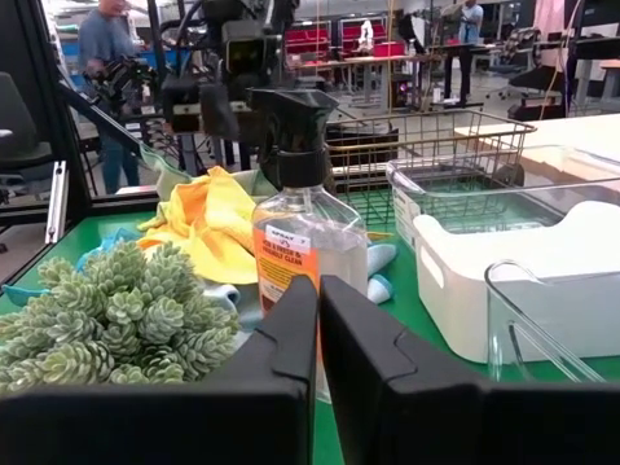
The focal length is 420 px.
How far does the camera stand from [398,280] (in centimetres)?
47.9

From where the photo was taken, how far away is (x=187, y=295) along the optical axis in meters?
0.245

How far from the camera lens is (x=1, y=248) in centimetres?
286.6

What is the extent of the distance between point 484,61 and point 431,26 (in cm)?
74.3

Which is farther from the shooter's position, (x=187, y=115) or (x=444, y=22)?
(x=444, y=22)

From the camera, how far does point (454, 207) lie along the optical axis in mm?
461

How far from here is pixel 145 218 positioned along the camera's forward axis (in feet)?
2.381

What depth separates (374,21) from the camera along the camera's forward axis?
4.883 metres

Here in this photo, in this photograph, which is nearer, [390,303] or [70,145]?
[390,303]

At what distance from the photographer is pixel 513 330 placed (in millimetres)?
332

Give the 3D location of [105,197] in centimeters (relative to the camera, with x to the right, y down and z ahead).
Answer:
(-39.5, -6.7, 77.8)

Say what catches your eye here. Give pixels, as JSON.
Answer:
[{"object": "wire basket", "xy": [444, 144]}]

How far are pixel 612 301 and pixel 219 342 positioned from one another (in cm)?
28.8

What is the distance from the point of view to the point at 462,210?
46.4 centimetres

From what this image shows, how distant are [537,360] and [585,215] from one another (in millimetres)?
178

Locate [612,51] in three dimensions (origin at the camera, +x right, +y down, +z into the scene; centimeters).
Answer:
(241.6, -145.3, 356.3)

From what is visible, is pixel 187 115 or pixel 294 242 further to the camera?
pixel 187 115

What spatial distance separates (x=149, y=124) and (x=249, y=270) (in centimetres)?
201.4
